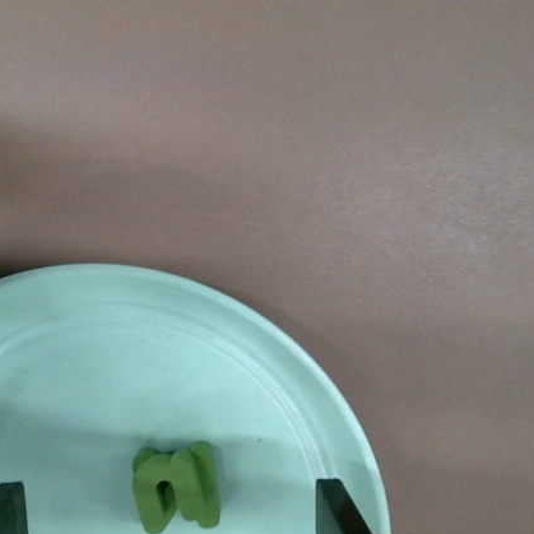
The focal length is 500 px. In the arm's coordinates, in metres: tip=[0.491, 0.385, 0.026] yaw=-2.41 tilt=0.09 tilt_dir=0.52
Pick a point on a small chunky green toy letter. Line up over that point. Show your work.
Small chunky green toy letter: pixel (171, 481)
Going straight down, the gripper lands at: (175, 474)
Offset right in the image ≈ -0.001 m
Offset up in the image ≈ -0.003 m
Image right, in the arm's axes = (cos(yaw), sin(yaw)) = (cos(-2.41), sin(-2.41)) = (-0.744, -0.668)
Image up, in the arm's axes = (-sin(yaw), cos(yaw)) = (0.668, -0.744)
Move = offset right * image right + offset up * image up = -0.001 * (-0.744, -0.668) + (-0.003) * (0.668, -0.744) = (-0.001, 0.003) m
Goal = tip + move = (0.491, 0.385) + (-0.001, 0.003) = (0.490, 0.388) m
Distance to move = sqrt((-0.001)^2 + 0.003^2) = 0.003 m
Already lined up (within 0.02 m)? 0.003 < 0.02, so yes
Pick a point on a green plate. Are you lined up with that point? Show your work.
Green plate: pixel (61, 370)
Going straight down, the gripper lands at: (175, 474)
Offset right in the image ≈ -0.044 m
Offset up in the image ≈ 0.034 m
Image right, in the arm's axes = (cos(yaw), sin(yaw)) = (cos(-2.41), sin(-2.41)) = (-0.744, -0.668)
Image up, in the arm's axes = (-sin(yaw), cos(yaw)) = (0.668, -0.744)
Move = offset right * image right + offset up * image up = -0.044 * (-0.744, -0.668) + 0.034 * (0.668, -0.744) = (0.055, 0.004) m
Goal = tip + move = (0.491, 0.385) + (0.055, 0.004) = (0.546, 0.389) m
Distance to move = sqrt(0.055^2 + 0.004^2) = 0.055 m
Lined up (within 0.02 m)? 0.055 >= 0.02, so no
